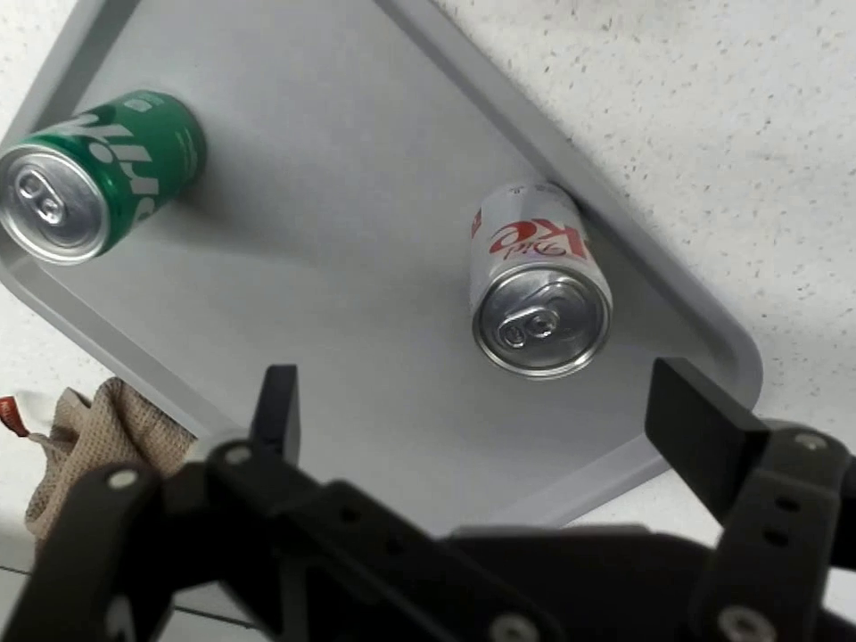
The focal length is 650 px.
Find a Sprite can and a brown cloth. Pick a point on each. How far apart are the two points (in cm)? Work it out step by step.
Sprite can: pixel (94, 172), depth ≈ 26.0 cm
Brown cloth: pixel (118, 431), depth ≈ 42.4 cm
Gap across the image ≈ 13.9 cm
Depth gap = 42.4 - 26.0 = 16.4 cm
Straight-line distance = sqrt(gap across the image^2 + depth gap^2) = sqrt(13.9^2 + 16.4^2) = 21.5 cm
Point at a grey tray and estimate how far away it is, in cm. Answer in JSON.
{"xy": [300, 268], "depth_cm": 38.1}
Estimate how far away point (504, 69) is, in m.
0.31
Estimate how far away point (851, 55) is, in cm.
27.9
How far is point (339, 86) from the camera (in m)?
0.33
